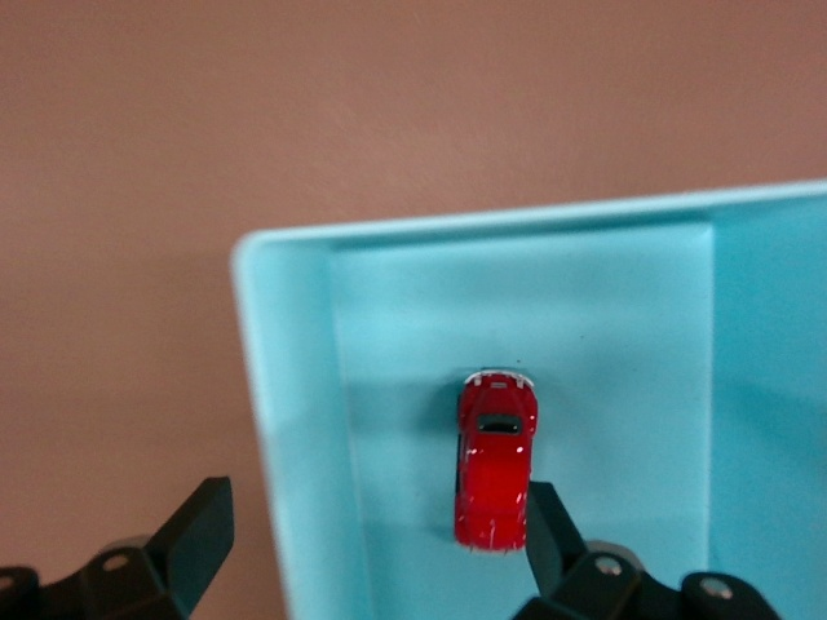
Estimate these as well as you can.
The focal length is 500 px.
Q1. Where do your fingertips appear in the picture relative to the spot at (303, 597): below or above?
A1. above

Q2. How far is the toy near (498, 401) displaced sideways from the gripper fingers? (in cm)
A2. right 5.7

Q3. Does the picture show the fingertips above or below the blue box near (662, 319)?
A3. below

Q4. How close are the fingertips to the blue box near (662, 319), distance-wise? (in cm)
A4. 20.2

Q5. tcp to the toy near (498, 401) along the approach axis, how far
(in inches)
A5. 4.4

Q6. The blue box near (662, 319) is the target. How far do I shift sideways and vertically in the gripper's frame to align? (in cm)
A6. right 15.3, up 4.1

